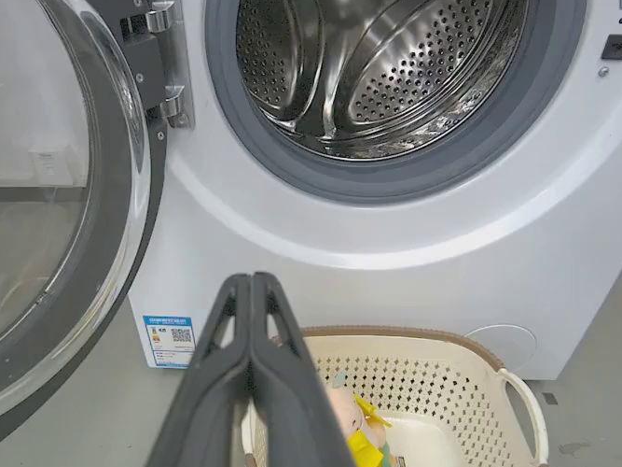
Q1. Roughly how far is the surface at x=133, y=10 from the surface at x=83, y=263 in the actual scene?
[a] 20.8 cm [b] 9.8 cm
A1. [a] 20.8 cm

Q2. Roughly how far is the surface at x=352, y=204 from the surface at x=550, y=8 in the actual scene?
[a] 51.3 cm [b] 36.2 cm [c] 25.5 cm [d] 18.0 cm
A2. [c] 25.5 cm

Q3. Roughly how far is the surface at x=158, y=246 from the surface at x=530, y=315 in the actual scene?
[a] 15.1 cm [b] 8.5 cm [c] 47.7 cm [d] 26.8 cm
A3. [c] 47.7 cm

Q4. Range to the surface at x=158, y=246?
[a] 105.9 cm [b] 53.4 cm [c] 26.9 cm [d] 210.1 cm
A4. [b] 53.4 cm

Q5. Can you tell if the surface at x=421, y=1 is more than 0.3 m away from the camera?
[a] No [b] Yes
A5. [b] Yes

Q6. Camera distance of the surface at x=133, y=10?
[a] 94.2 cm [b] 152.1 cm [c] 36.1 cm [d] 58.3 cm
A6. [c] 36.1 cm

